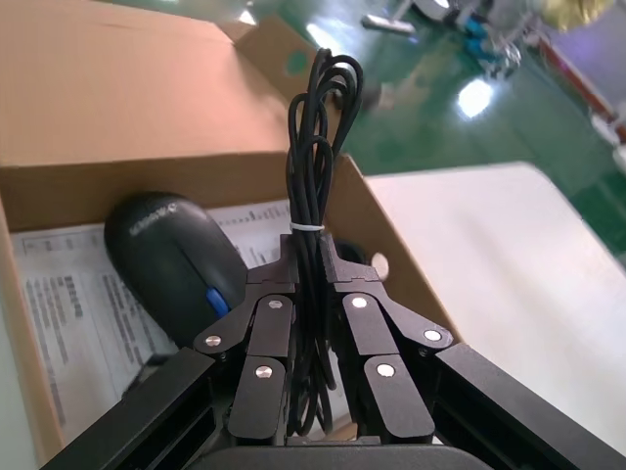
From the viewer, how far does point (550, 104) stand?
3.58 meters

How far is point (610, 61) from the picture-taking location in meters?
4.33

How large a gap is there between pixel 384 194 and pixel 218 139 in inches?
8.27

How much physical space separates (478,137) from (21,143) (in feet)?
8.40

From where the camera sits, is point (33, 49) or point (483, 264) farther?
point (483, 264)

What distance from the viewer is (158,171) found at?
0.25 m

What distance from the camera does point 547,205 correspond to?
0.61 metres

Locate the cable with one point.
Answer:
(314, 147)

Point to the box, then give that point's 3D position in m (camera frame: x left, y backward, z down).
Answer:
(106, 181), at (0.120, -0.238, -0.031)

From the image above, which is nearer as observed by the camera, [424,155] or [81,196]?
[81,196]

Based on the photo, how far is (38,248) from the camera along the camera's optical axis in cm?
23.6

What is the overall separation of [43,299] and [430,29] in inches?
136.74

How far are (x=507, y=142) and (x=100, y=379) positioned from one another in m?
2.81

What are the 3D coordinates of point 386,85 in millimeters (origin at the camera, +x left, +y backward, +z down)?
(-382, -2272, -781)

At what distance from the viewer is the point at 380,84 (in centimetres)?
224.3

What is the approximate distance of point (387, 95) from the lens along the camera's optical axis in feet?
7.25

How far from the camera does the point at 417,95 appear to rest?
94.46 inches

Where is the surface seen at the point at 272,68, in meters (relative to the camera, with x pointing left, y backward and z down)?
(0.035, -0.359, -0.141)
